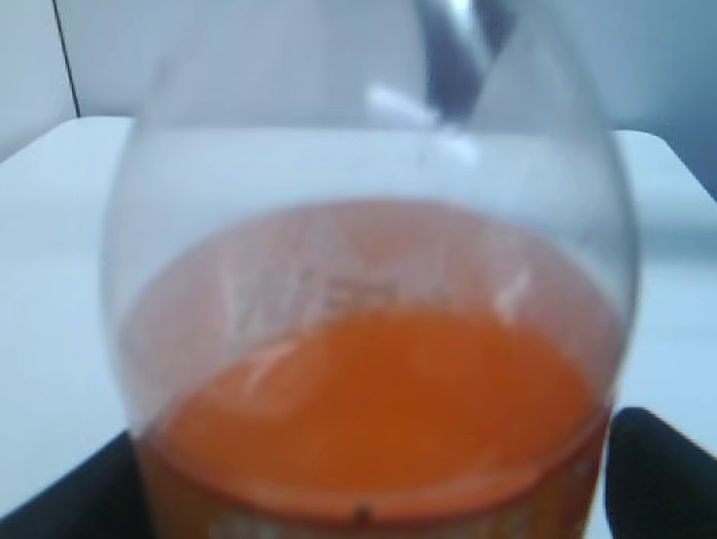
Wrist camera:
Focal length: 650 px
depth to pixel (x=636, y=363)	33.4 cm
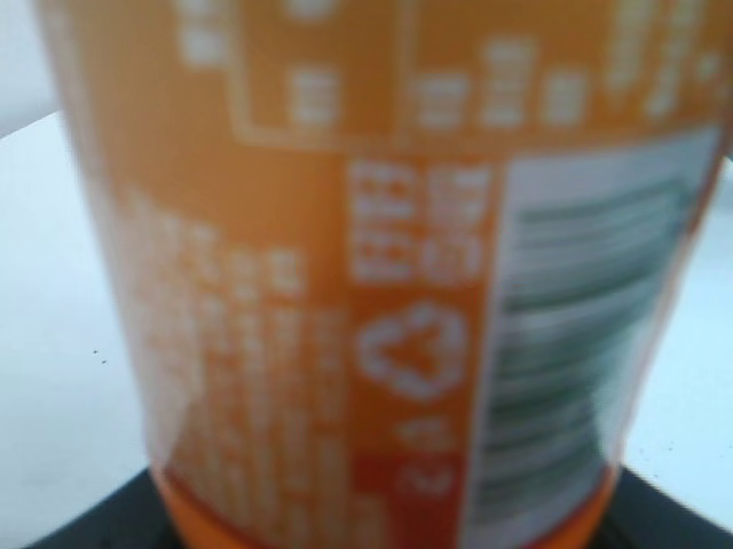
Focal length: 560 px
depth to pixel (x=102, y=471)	19.1 cm
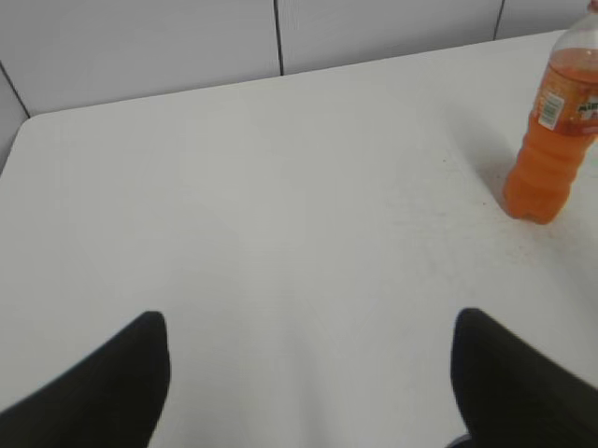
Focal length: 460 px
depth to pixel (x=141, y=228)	50.7 cm
